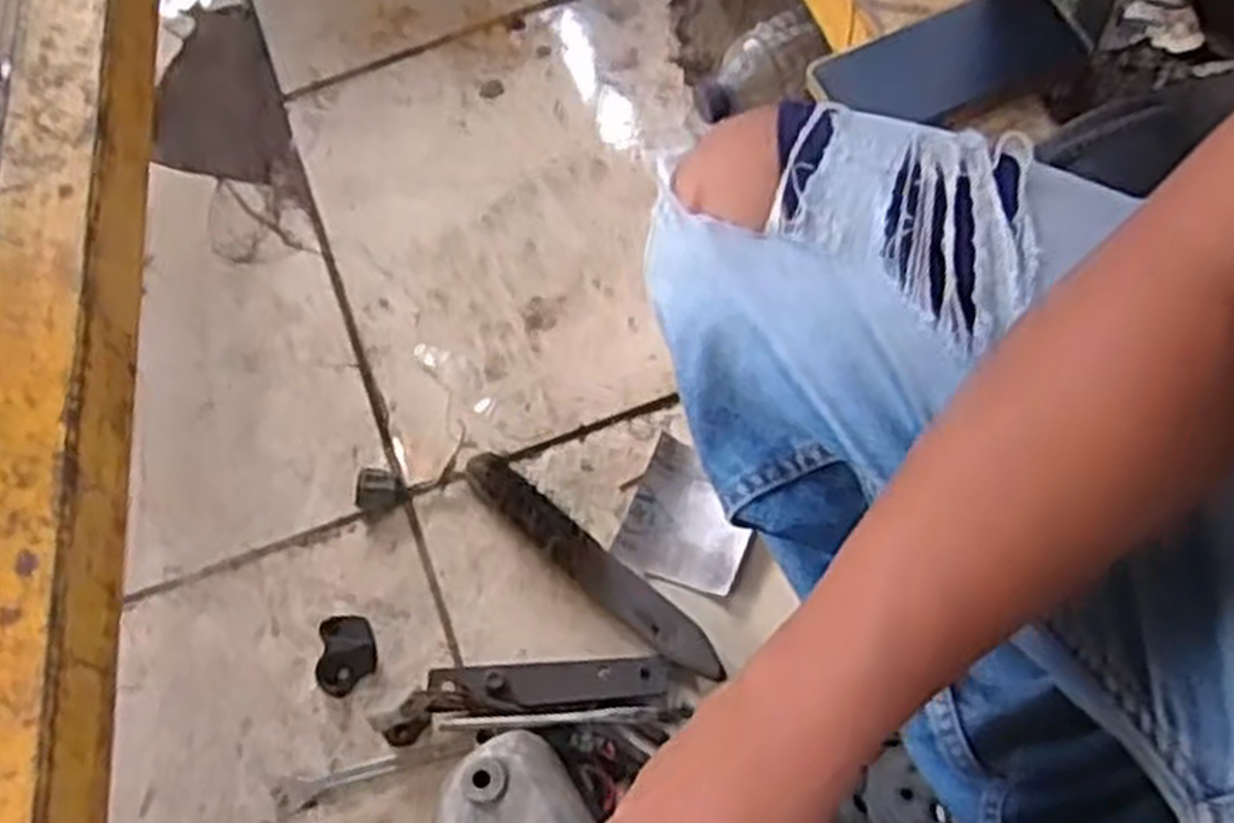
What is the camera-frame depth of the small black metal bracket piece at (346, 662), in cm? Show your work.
Opposite edges: (344, 614), (344, 699)
Actual span across the view ≈ 5.9 cm
Apparent span = 699 − 614 = 85 px
Focal length ≈ 1130 px
Distance from the camera = focal length × actual span / apparent span = 1130 × 5.9 / 85 = 78.4 cm
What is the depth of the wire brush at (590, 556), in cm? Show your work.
Opposite edges: (467, 461), (721, 680)
Actual span across the view ≈ 23.0 cm
Apparent span = √((721 − 467)² + (680 − 461)²) = 335 px
Distance from the camera = focal length × actual span / apparent span = 1130 × 23.0 / 335 = 77.6 cm
